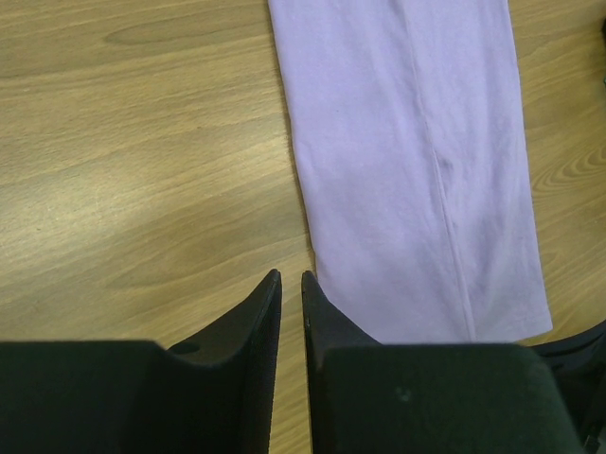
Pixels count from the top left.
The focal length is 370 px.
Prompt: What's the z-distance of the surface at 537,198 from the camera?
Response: 373 mm.

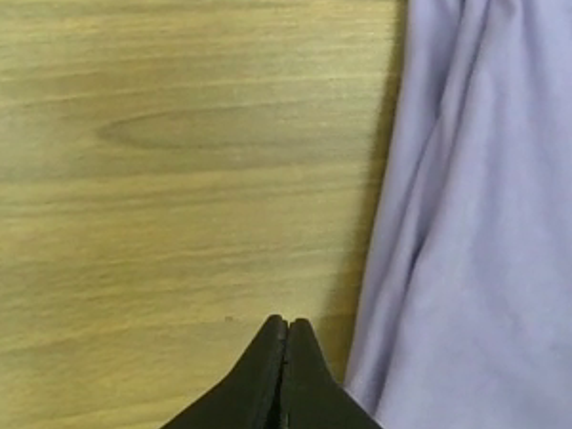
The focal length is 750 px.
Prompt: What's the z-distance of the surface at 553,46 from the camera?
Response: 260 mm.

